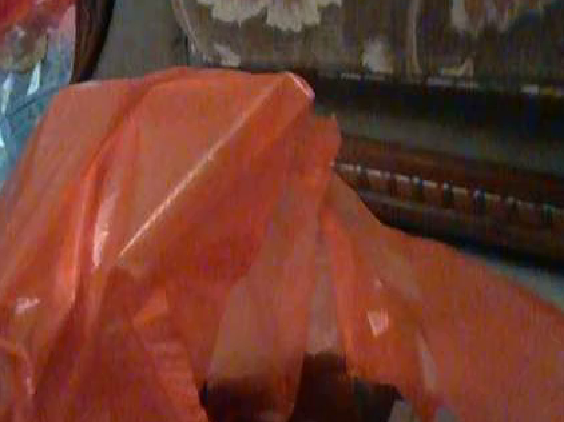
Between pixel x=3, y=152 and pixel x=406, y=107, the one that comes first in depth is pixel x=406, y=107.
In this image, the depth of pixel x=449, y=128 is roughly 59.5 centimetres.
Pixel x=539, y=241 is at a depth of 59.6 centimetres.
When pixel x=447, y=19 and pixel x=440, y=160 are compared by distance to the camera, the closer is pixel x=447, y=19.
